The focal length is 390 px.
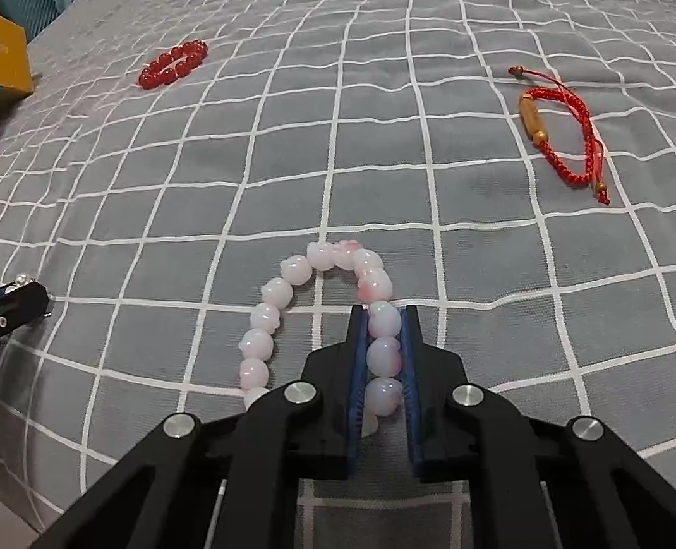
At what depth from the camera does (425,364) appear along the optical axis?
8.5cm

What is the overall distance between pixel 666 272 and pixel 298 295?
15.7 cm

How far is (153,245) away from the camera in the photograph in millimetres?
183

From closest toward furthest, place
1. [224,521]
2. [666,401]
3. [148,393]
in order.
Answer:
[224,521] < [666,401] < [148,393]

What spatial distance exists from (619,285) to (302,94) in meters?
0.206

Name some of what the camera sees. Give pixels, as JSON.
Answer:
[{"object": "red cord bracelet", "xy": [560, 130]}, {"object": "pink bead bracelet", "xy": [276, 318]}]

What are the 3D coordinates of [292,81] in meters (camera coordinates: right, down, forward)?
(-0.033, -0.127, 0.235)

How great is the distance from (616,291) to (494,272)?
53mm

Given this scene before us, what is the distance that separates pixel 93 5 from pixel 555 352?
3.934 ft

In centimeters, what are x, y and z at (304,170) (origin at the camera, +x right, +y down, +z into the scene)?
(-1.8, -5.2, 19.0)

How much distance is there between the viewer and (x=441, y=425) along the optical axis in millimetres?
69

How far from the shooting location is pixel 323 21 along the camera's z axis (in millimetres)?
294

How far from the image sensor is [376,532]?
0.341 ft

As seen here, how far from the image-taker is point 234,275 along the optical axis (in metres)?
0.165

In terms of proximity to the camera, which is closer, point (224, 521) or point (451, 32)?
point (224, 521)

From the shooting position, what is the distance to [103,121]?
26.8 centimetres

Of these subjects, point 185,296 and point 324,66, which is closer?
point 185,296

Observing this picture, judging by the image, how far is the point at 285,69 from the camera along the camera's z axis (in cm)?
24.7
